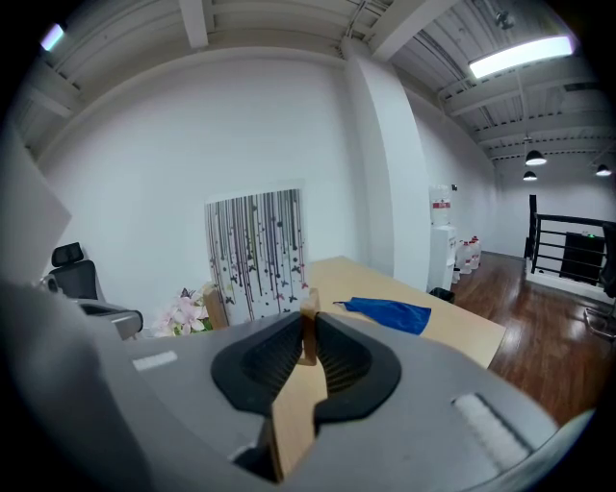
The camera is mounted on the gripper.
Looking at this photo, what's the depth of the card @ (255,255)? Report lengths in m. Estimated at 0.115 m.
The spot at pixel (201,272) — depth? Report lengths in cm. Its depth is about 83.6 cm.
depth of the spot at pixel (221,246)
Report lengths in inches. Close to 4.7 in.
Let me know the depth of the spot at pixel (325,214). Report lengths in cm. The spot at pixel (325,214) sits about 103.7 cm away.
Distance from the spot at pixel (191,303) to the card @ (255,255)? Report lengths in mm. I get 281 mm.
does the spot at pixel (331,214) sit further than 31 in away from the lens Yes
